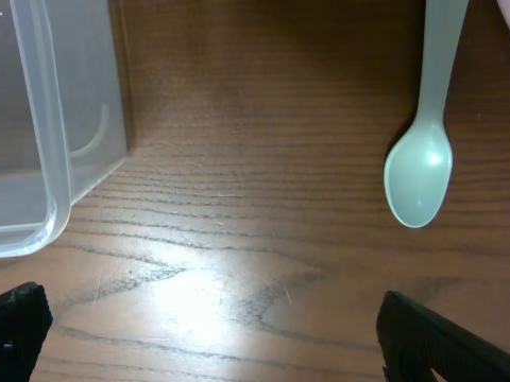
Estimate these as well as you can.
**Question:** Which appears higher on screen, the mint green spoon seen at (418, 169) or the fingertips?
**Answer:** The mint green spoon seen at (418, 169)

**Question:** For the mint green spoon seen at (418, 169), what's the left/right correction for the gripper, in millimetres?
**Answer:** Right: 109 millimetres

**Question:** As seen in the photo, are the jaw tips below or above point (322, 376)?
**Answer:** Above

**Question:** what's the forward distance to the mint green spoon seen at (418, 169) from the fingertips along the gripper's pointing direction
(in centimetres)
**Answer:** 9.7 centimetres

